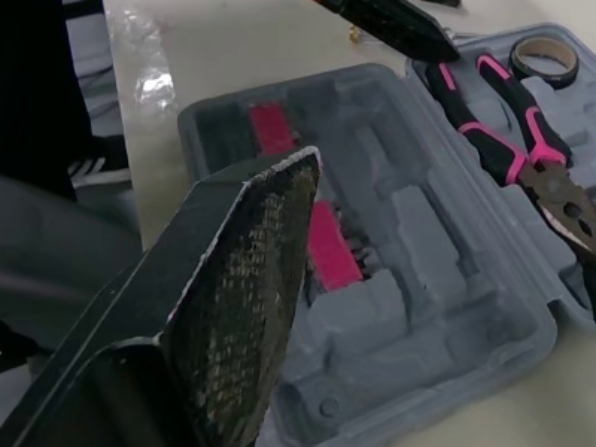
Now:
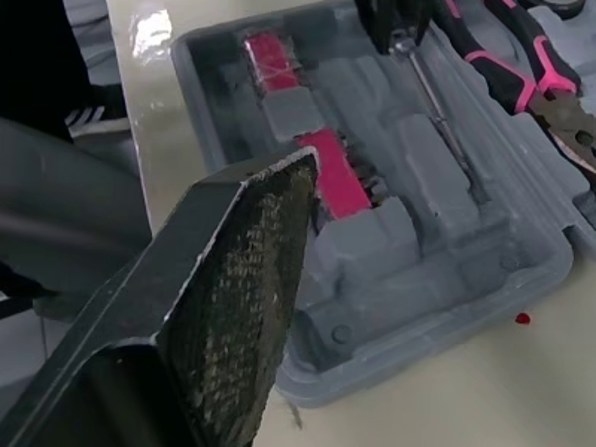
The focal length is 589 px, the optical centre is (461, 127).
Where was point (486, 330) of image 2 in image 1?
[472, 405]
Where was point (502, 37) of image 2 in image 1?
[496, 109]
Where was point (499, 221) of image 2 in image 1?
[487, 294]
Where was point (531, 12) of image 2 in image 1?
[524, 83]
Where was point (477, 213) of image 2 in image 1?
[465, 286]
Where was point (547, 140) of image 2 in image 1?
[536, 213]
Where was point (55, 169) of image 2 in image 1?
[55, 229]
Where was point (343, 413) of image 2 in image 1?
out of view
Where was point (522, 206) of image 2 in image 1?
[509, 279]
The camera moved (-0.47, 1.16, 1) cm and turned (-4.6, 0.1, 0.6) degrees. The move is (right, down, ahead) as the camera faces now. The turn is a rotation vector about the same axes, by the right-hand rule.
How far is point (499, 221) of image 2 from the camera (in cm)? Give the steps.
Same point in image 1: (487, 294)
Lens distortion: small
Without the rotation = (487, 294) rotated by (4.6, -0.1, -0.6) degrees = (487, 244)
Parallax in y = 244 - 221 = 23 px
Pixels from centre = 244 - 127 = 117 px
Depth = (focal length · move down - pixels from centre · move ahead) / parallax = (589 · 1.16 - 117 · 1) / 23 = (683.24 - 117) / 23 = 566.24 / 23 = 24.6 cm
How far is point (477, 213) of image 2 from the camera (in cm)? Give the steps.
Same point in image 1: (465, 286)
Lens distortion: small
Without the rotation = (465, 286) rotated by (4.6, -0.1, -0.6) degrees = (465, 236)
Parallax in y = 236 - 213 = 23 px
Pixels from centre = 236 - 127 = 109 px
Depth = (focal length · move down - pixels from centre · move ahead) / parallax = (589 · 1.16 - 109 · 1) / 23 = (683.24 - 109) / 23 = 574.24 / 23 = 25.0 cm
